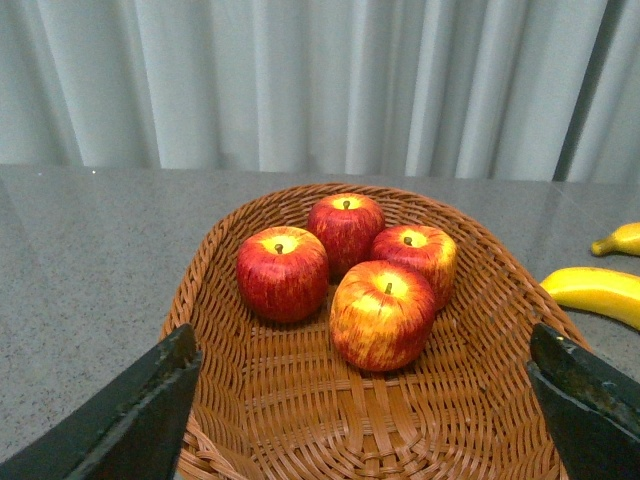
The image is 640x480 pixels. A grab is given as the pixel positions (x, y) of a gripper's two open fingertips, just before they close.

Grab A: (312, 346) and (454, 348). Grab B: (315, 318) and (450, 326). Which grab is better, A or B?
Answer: B

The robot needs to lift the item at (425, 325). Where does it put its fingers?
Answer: [[318, 309], [447, 321]]

